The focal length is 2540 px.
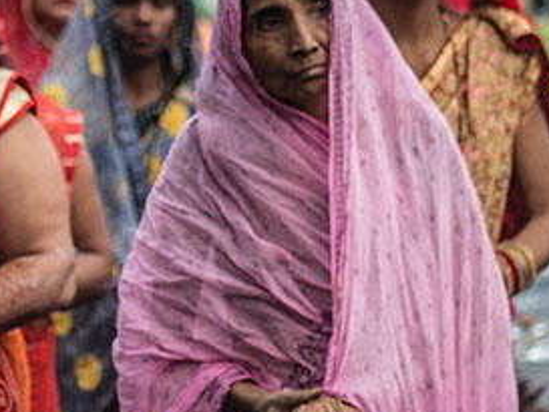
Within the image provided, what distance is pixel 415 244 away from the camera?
443cm

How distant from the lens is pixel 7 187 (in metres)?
4.88

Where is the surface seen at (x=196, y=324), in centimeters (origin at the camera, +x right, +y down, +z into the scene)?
(-14, 21, 449)

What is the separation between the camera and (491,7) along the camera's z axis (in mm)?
5668

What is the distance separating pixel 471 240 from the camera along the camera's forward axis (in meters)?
4.51

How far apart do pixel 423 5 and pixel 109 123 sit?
1546 mm

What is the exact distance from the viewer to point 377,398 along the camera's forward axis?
14.0 ft

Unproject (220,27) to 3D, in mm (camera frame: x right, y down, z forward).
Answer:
(-97, -319, 4528)

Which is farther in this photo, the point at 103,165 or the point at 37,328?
the point at 103,165

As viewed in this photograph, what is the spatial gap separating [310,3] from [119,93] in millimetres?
2466

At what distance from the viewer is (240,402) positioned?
173 inches

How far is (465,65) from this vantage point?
5518 mm

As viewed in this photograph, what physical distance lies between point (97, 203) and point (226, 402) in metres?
1.43

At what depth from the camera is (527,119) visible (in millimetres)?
5564

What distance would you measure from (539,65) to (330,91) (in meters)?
1.25

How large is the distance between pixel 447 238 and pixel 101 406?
2531 mm

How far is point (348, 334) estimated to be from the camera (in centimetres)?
429

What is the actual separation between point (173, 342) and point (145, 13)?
2.48 metres

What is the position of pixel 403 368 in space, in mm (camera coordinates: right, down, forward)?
(217, 276, 4337)
